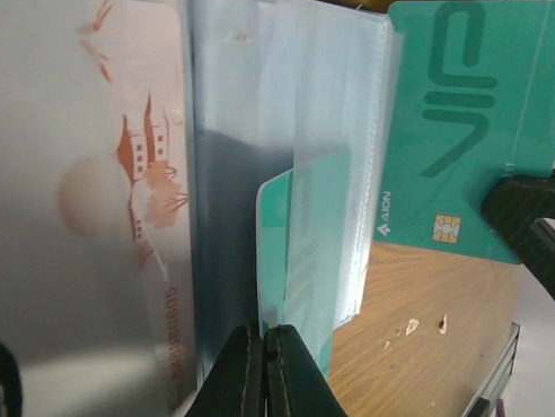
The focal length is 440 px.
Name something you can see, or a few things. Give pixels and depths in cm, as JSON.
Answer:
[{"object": "teal credit card", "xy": [490, 112], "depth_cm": 13.7}]

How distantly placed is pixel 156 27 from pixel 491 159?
116 mm

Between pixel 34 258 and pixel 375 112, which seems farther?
pixel 375 112

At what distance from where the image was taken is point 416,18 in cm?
13.2

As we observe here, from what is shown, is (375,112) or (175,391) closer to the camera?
(175,391)

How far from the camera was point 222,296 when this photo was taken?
93mm

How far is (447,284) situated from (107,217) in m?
0.25

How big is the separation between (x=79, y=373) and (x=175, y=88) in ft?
0.16

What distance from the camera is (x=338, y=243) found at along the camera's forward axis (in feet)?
0.42

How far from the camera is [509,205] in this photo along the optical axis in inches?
5.62

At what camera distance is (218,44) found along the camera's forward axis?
79mm

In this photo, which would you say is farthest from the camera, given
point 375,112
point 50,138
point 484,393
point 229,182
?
point 484,393

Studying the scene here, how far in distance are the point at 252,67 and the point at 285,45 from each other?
11 mm

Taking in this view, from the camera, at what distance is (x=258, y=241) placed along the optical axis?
0.09 m

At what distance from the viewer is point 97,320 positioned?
70 mm

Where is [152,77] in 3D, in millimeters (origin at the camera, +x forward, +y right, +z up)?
(70, -20, 21)

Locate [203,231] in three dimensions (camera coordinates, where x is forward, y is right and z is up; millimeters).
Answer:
(87, -15, -4)

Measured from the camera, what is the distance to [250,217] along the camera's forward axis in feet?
0.31
